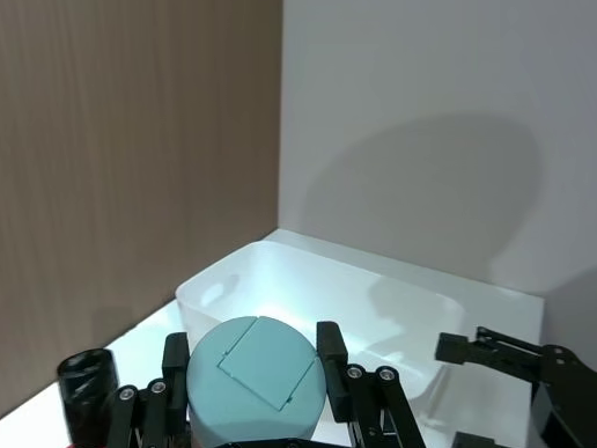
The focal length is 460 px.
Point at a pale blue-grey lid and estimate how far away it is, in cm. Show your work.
Position in the image: (253, 375)
Edge pixels: (188, 386), (323, 373)
Size in the image = √((323 - 188)² + (386 - 373)²) = 136 px
Actual size ≈ 4.9 cm
Distance = focal length × actual size / size in the image = 460 × 4.9 / 136 = 16.6 cm
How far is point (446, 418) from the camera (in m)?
0.519
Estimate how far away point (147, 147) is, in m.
0.627
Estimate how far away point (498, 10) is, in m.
0.632
